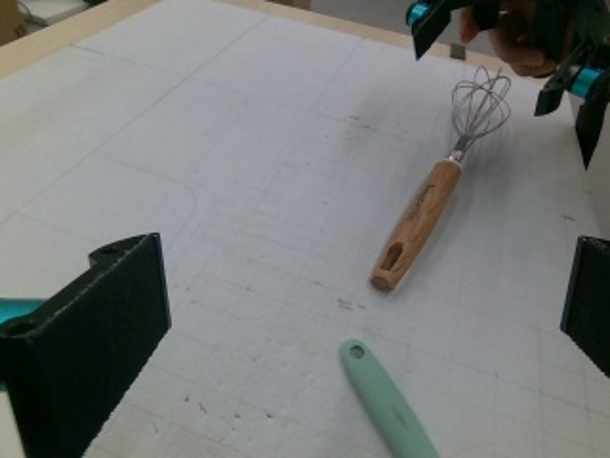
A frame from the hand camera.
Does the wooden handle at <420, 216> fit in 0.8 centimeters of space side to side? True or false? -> false
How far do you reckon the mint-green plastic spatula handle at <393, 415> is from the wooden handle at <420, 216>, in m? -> 0.13 meters
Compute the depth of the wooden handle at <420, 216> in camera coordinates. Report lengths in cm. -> 27 centimeters
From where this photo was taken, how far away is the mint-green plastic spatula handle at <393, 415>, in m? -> 0.19 meters
